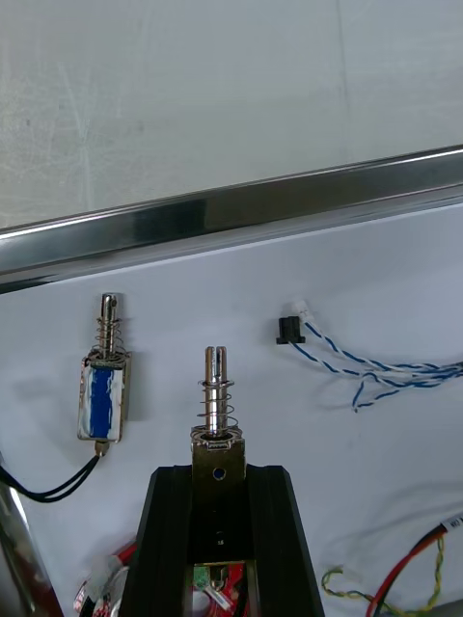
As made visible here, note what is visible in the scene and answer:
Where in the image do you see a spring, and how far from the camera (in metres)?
(217, 399), 0.101 metres

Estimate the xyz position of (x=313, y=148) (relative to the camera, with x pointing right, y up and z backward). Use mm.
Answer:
(34, 55, -139)

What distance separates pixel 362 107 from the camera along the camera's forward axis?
0.139 m

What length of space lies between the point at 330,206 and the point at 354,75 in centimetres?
5.9

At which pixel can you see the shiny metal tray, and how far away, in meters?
(241, 217), 0.110 meters

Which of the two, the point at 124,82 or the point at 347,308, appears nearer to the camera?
the point at 124,82

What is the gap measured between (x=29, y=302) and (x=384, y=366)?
14.3 cm

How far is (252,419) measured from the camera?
6.24 inches

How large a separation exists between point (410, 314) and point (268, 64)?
112 millimetres

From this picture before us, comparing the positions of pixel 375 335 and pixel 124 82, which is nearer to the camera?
pixel 124 82

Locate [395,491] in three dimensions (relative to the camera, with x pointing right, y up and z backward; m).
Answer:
(0.083, -0.092, -0.180)

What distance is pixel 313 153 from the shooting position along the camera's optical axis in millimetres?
140

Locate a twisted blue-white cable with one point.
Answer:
(371, 362)

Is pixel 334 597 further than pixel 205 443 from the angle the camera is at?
Yes

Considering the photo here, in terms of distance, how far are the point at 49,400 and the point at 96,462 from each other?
0.106 ft

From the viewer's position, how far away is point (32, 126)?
0.124 meters

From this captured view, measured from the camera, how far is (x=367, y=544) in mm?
185

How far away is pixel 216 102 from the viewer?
0.131m

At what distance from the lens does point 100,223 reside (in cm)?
10.6

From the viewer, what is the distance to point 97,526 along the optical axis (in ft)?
0.521
